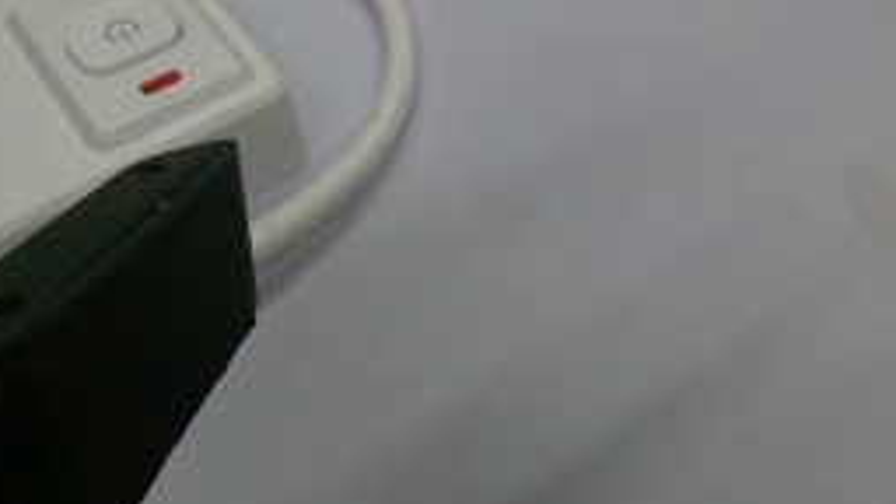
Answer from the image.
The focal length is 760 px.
Measured across, the power button comes to 18 millimeters.
